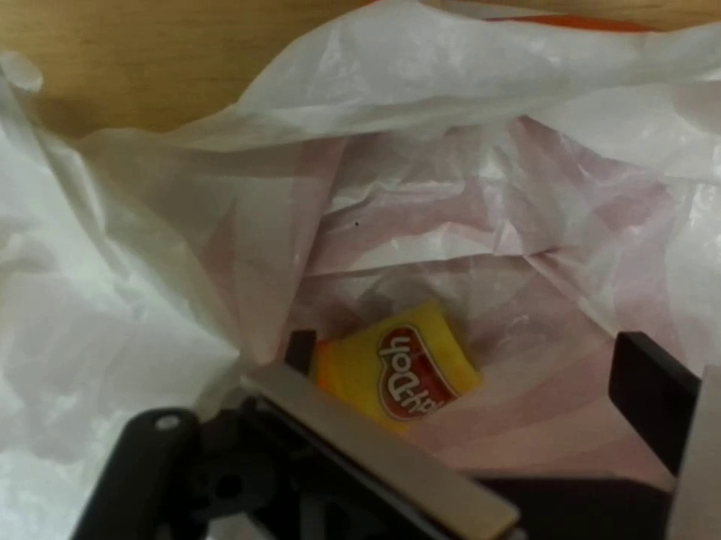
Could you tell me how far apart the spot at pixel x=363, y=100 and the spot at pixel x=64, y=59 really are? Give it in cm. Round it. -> About 12cm.
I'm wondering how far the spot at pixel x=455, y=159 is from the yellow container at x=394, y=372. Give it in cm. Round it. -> Straight line: 8cm.
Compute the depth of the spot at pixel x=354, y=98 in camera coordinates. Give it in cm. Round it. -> Its depth is about 15cm.
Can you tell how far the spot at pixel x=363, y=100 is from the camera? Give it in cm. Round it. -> It's roughly 15cm from the lens.
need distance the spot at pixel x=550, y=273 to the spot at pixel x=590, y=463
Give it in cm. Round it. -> Around 11cm, point to point.
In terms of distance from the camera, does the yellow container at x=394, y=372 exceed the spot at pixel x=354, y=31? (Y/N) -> Y.
